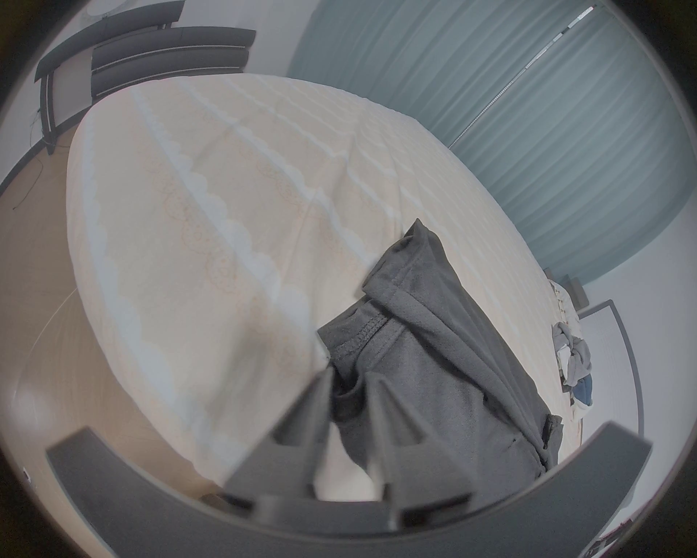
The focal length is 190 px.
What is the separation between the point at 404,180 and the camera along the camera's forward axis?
0.849 feet

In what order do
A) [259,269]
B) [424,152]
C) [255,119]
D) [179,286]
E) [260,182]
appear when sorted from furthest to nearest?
1. [424,152]
2. [255,119]
3. [260,182]
4. [259,269]
5. [179,286]

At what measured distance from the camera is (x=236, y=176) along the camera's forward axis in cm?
12.1

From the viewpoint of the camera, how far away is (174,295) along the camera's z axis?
0.07m

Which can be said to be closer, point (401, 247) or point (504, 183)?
point (401, 247)

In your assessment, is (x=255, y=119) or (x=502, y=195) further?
(x=502, y=195)

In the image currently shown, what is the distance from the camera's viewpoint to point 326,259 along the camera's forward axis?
0.13 meters

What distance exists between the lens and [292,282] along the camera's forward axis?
0.11 metres

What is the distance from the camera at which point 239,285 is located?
9.2cm

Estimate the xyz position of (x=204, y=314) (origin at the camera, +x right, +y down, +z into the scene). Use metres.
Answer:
(-0.070, 0.017, 0.077)

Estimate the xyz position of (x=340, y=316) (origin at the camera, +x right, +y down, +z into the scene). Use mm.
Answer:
(-5, 23, 114)

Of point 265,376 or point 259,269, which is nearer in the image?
point 265,376

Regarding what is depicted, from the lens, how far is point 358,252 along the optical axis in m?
0.14

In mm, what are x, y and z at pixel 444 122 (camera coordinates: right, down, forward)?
(698, -1130, 1026)

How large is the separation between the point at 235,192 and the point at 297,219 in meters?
0.05

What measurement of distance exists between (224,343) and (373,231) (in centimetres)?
14.2

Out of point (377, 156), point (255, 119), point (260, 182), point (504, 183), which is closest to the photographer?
point (260, 182)

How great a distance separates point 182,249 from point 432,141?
3.263 ft

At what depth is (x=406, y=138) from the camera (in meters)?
0.43

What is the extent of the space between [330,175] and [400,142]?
33.2cm

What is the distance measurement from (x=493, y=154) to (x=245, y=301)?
5.396 feet

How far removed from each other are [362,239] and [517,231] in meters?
1.23

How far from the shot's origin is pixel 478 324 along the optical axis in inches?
7.57
